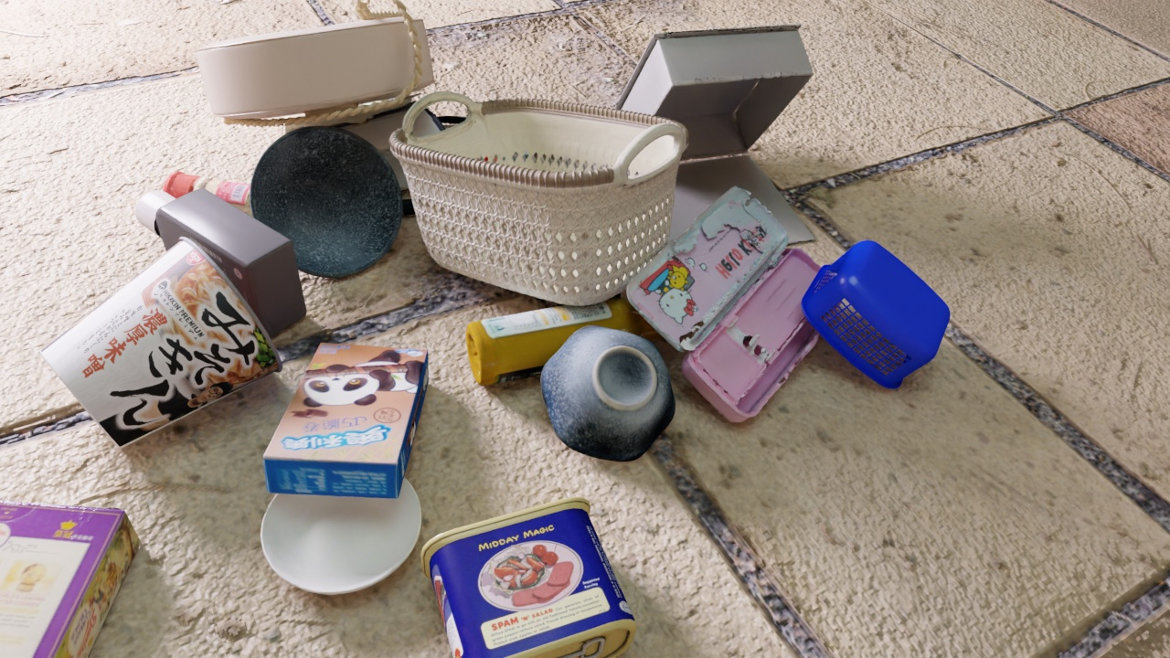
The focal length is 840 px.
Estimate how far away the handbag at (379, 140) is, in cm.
88.2
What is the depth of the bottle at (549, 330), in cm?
70.4
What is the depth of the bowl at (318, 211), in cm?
77.8
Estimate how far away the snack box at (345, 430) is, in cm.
61.2
